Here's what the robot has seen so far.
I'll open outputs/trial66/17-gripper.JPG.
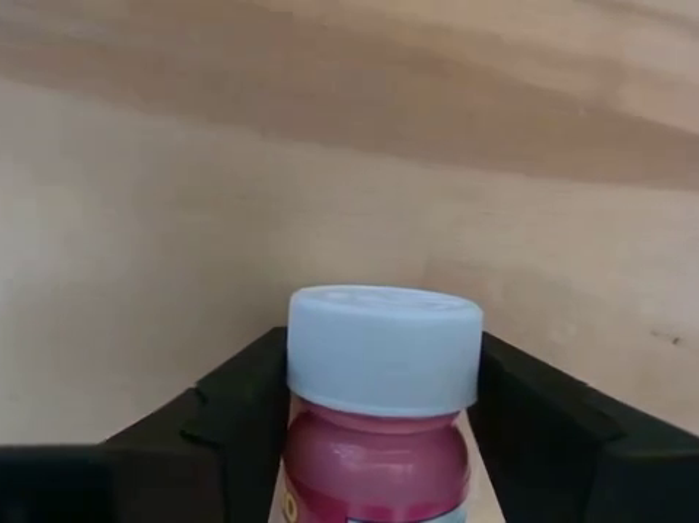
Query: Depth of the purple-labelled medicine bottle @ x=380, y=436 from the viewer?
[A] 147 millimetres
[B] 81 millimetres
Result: B
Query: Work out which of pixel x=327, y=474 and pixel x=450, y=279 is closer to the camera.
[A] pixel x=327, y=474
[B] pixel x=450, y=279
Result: A
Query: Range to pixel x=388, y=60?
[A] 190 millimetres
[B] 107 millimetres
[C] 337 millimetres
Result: B
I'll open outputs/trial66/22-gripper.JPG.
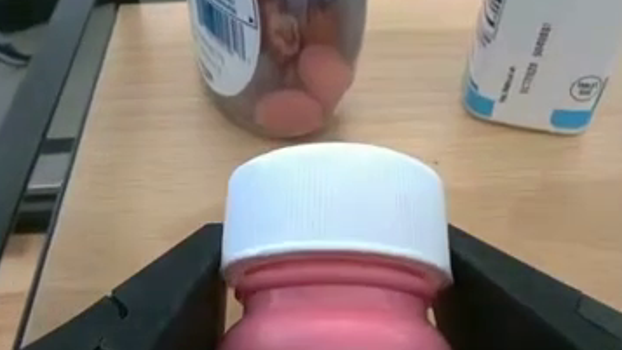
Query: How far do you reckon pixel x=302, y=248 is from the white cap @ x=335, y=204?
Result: 8 millimetres
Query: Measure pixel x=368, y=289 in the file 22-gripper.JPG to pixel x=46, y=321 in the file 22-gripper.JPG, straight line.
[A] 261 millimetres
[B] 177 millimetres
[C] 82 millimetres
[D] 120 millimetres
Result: C
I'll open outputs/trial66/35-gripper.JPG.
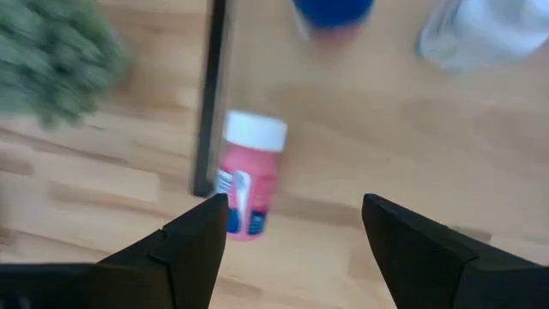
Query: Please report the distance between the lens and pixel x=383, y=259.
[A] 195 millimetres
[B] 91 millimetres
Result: B
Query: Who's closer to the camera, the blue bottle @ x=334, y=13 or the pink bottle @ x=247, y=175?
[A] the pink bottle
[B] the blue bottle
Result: B
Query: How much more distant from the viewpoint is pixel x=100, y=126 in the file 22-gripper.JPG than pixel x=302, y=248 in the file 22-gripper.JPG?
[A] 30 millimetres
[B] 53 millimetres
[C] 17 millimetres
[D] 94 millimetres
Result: D
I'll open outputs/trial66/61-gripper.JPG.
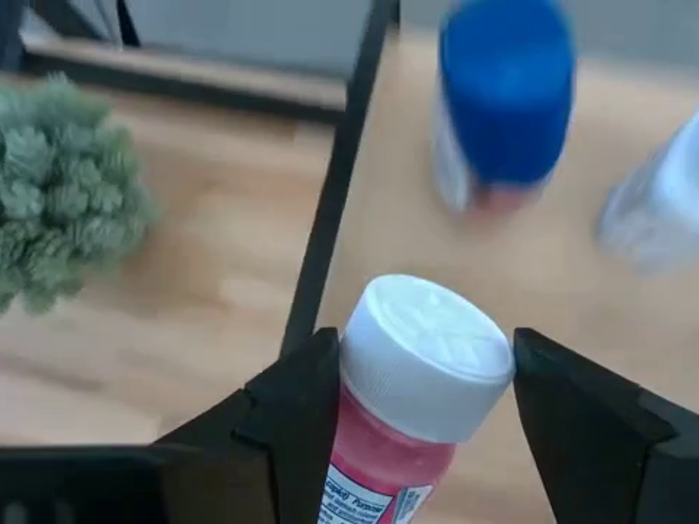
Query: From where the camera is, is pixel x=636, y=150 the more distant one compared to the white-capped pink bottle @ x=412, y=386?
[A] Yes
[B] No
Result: A
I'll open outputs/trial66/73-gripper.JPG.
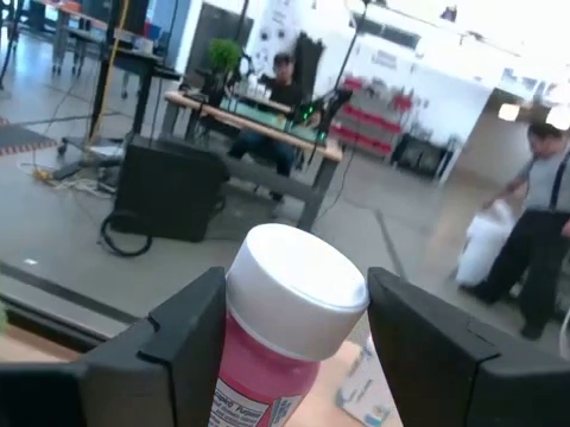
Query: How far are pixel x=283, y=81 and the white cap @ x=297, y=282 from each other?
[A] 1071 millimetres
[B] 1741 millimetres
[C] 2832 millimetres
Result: C
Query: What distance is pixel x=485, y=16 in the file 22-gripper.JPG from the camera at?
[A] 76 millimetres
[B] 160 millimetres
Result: B
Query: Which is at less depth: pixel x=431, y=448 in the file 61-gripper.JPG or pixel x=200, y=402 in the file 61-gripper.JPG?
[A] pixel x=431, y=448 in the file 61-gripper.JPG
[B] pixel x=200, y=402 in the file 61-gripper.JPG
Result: A
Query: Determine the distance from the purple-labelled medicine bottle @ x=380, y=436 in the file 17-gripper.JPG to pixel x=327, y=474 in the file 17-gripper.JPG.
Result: 11 millimetres
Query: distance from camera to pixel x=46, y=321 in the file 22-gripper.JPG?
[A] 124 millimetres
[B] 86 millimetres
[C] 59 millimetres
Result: A
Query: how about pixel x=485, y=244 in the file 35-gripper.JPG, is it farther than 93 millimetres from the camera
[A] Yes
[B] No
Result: B
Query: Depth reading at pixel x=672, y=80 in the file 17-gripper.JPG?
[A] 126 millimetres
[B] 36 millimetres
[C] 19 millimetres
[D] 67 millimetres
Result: A
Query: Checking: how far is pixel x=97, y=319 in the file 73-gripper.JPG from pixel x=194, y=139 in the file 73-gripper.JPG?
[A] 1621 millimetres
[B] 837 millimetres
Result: A
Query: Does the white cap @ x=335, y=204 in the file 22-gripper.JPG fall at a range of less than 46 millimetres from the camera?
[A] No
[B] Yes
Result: A
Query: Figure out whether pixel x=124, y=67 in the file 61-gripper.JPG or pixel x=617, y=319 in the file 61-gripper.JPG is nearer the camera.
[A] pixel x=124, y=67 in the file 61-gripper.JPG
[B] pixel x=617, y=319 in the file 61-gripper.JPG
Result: B
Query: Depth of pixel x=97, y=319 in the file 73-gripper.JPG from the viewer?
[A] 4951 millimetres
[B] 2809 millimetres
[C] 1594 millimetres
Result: C
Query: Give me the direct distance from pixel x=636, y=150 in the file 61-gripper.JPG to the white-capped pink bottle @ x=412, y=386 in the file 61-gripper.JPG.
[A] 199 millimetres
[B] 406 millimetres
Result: A
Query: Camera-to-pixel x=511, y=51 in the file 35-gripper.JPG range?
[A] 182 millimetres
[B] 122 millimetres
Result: B
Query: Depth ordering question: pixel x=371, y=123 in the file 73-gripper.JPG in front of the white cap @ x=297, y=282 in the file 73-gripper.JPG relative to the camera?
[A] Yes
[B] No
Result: B
